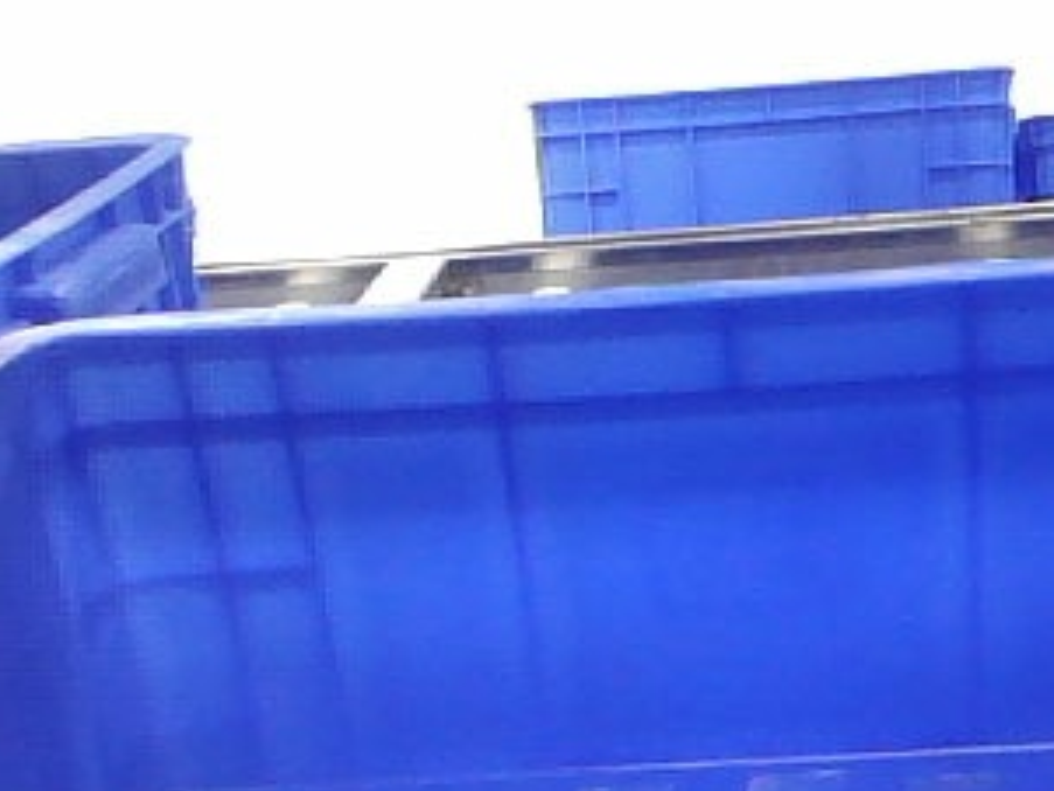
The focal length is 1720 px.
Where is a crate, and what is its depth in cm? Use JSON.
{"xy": [891, 141], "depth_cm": 153.6}
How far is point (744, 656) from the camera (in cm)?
54.1
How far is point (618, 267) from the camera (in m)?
1.185
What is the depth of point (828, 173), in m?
1.543
